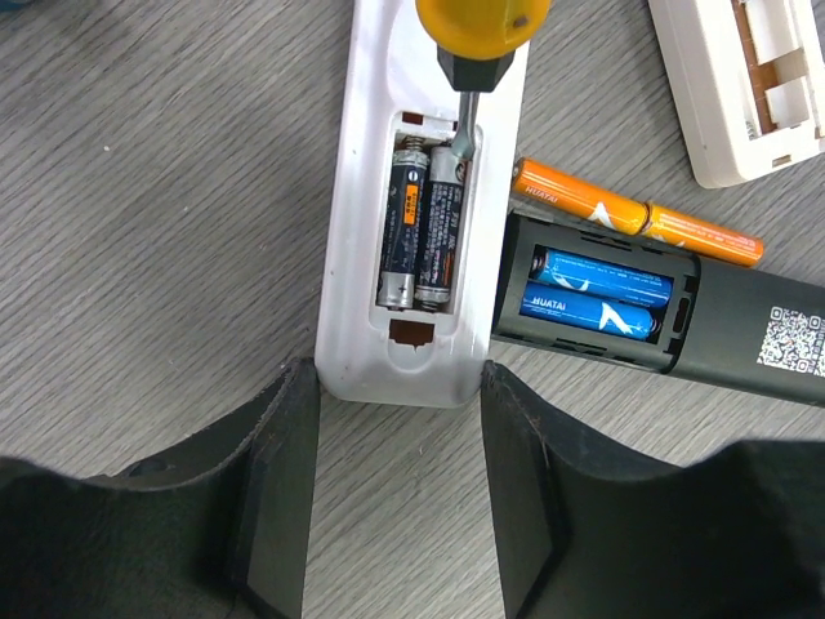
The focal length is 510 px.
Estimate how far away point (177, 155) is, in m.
0.14
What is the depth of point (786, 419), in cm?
18.1
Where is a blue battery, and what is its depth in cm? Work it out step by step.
Location: (580, 274)
Edge pixels: (533, 262), (670, 296)
Apparent span = sqrt((670 - 533)**2 + (296 - 262)**2) = 141 px
Actual span ~ 4.5 cm
Depth = focal length * actual span / apparent span = 510 * 4.5 / 141 = 16.3 cm
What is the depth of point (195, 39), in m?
0.14
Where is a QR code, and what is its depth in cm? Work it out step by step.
Location: (794, 335)
Edge pixels: (790, 369), (802, 314)
Apparent span = sqrt((802 - 790)**2 + (369 - 314)**2) = 56 px
Actual span ~ 1.8 cm
Depth = focal length * actual span / apparent span = 510 * 1.8 / 56 = 16.4 cm
